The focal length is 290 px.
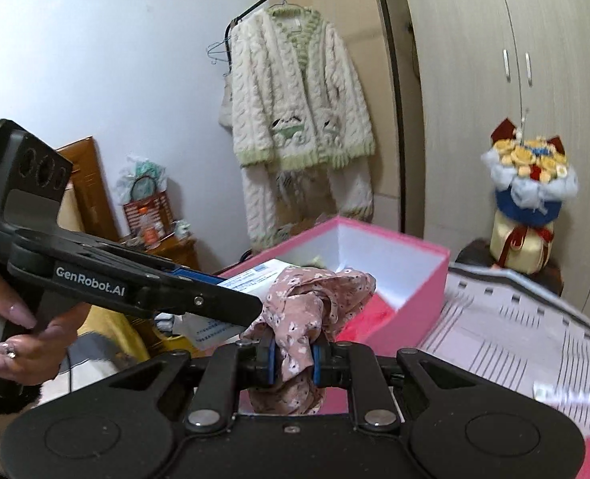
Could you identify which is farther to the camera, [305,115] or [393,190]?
[393,190]

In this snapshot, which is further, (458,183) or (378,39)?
(378,39)

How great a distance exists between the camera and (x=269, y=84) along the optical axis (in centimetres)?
91.7

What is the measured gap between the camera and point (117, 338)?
33.89 inches

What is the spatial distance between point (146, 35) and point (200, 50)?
0.979ft

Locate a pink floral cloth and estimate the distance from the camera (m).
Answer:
(310, 303), 0.119 m

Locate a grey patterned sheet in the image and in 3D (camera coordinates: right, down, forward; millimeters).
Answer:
[514, 339], at (309, 132, 315)

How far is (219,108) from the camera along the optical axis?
141.1cm

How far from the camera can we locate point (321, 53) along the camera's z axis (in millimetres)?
978

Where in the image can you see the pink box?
(414, 279)

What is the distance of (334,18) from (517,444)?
144.9 centimetres

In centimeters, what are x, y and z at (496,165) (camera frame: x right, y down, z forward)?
(47.5, -18.6, 57.0)

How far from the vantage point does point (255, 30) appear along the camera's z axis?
2.755ft

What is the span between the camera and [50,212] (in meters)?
0.17

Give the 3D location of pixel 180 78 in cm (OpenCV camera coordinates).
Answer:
(-55.8, -80.9, 124.0)

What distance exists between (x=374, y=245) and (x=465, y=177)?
652 mm

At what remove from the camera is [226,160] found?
1535mm

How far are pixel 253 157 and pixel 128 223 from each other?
0.74 meters

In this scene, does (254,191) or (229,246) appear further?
(229,246)

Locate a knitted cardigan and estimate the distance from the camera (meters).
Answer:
(299, 107), 0.975 meters

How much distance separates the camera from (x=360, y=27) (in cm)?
98.6

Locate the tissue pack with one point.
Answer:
(250, 281)
